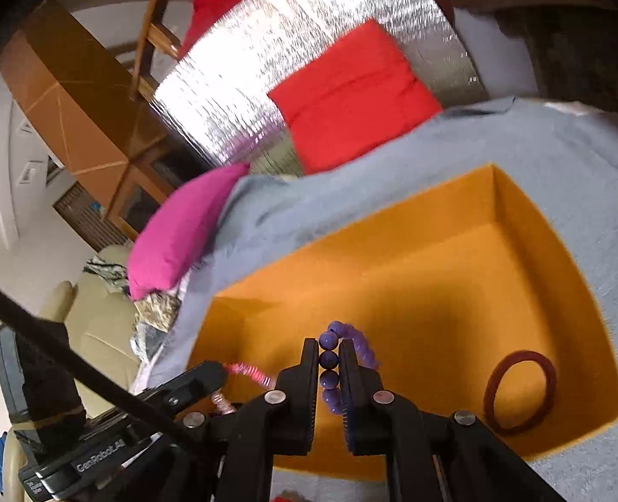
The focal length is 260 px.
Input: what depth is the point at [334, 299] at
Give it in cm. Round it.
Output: 27 cm
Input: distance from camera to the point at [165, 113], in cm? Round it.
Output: 82 cm
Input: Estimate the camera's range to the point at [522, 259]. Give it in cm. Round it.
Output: 16 cm
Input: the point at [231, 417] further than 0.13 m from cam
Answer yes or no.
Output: No
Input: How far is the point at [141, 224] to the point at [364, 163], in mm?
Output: 1000 mm
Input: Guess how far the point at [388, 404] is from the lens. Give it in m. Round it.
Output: 0.07 m
